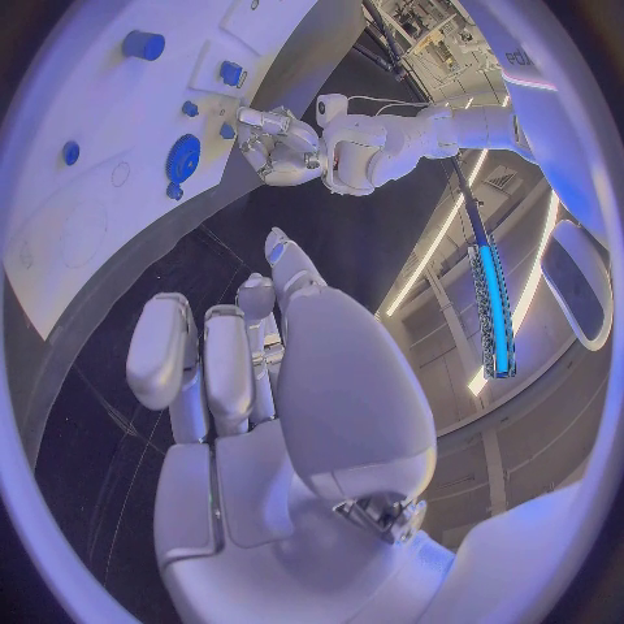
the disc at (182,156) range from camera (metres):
0.17
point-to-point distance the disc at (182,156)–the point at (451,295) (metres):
3.17
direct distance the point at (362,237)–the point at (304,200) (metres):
0.44
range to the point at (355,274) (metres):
1.23
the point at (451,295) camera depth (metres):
2.18
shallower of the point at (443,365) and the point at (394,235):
point at (394,235)
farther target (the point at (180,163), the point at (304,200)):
point at (304,200)
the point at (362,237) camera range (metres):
1.13
